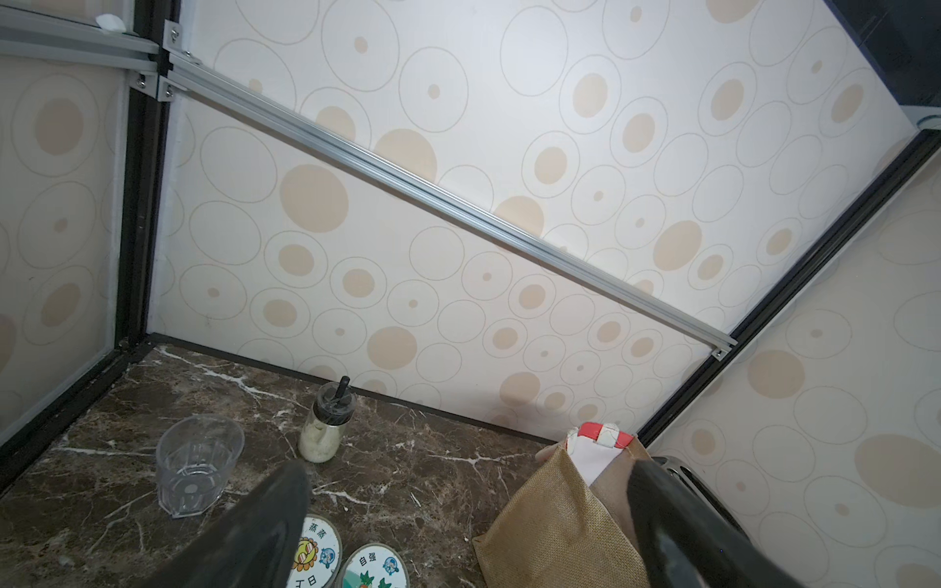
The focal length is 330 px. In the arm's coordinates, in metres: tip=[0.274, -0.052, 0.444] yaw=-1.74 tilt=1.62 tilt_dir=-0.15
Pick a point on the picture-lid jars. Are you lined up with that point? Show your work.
Picture-lid jars: at (316, 554)
Going straight down, the gripper lands: below the image
Error right in the image ≈ -0.004 m
Error up in the image ≈ 0.159 m
Image right, in the arm's axes = (cos(yaw), sin(yaw)) = (cos(-1.74), sin(-1.74)) = (-0.168, -0.986)
Image up, in the arm's axes = (-sin(yaw), cos(yaw)) = (0.986, -0.168)
Move = error right * image right + error up * image up = -0.004 * (-0.168, -0.986) + 0.159 * (0.986, -0.168) = (0.157, -0.023) m
New position = tip + move = (0.274, -0.052) + (0.157, -0.023) = (0.431, -0.075) m
Length of the move = sqrt(0.157^2 + (-0.023)^2) = 0.159 m
Lined up (within 0.02 m)? 0.159 >= 0.02, so no
